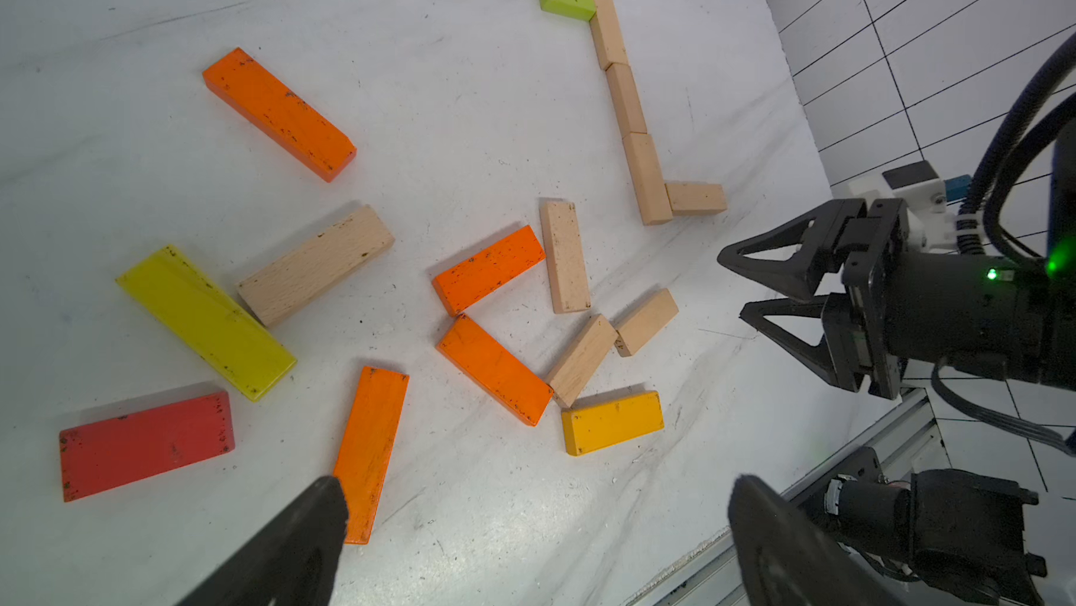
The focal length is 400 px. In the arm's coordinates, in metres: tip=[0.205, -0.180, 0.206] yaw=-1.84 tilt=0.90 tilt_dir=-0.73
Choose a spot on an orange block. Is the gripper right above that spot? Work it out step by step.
Orange block: pixel (238, 80)
Going straight down, the gripper lands at: (385, 437)
Gap right in the image ≈ -0.110 m
Gap up in the image ≈ 0.198 m
Image right, in the arm's axes = (cos(yaw), sin(yaw)) = (cos(-1.84), sin(-1.84)) = (-0.266, -0.964)
Image up, in the arm's axes = (-sin(yaw), cos(yaw)) = (0.964, -0.266)
Move = gap right · image right + gap up · image up = -0.110 · (-0.266, -0.964) + 0.198 · (0.964, -0.266) = (0.220, 0.053) m
New position = tip + move = (0.205, -0.180) + (0.220, 0.053) = (0.425, -0.127) m
Length of the move = √(0.220² + 0.053²) = 0.226 m
Lined up (within 0.02 m)? 0.226 ≥ 0.02, so no
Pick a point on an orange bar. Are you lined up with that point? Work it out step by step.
Orange bar: pixel (470, 348)
Going straight down, the gripper lands at: (385, 437)
Gap right in the image ≈ 0.052 m
Gap up in the image ≈ 0.052 m
Image right, in the arm's axes = (cos(yaw), sin(yaw)) = (cos(-1.84), sin(-1.84)) = (-0.266, -0.964)
Image up, in the arm's axes = (-sin(yaw), cos(yaw)) = (0.964, -0.266)
Move = gap right · image right + gap up · image up = 0.052 · (-0.266, -0.964) + 0.052 · (0.964, -0.266) = (0.036, -0.064) m
New position = tip + move = (0.205, -0.180) + (0.036, -0.064) = (0.241, -0.244) m
Length of the move = √(0.036² + (-0.064)²) = 0.073 m
Lined up (within 0.02 m)? 0.073 ≥ 0.02, so no
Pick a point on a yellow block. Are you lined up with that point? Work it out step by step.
Yellow block: pixel (167, 284)
Going straight down, the gripper lands at: (385, 437)
Gap right in the image ≈ -0.119 m
Gap up in the image ≈ 0.074 m
Image right, in the arm's axes = (cos(yaw), sin(yaw)) = (cos(-1.84), sin(-1.84)) = (-0.266, -0.964)
Image up, in the arm's axes = (-sin(yaw), cos(yaw)) = (0.964, -0.266)
Move = gap right · image right + gap up · image up = -0.119 · (-0.266, -0.964) + 0.074 · (0.964, -0.266) = (0.103, 0.095) m
New position = tip + move = (0.205, -0.180) + (0.103, 0.095) = (0.308, -0.085) m
Length of the move = √(0.103² + 0.095²) = 0.140 m
Lined up (within 0.02 m)? 0.140 ≥ 0.02, so no
